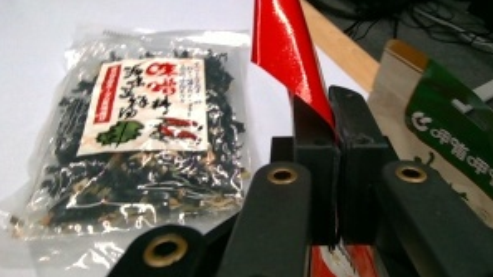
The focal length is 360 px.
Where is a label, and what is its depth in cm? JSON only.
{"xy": [146, 116], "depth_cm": 31.4}
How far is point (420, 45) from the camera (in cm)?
172.9
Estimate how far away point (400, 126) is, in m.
0.220
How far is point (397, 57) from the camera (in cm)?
21.1
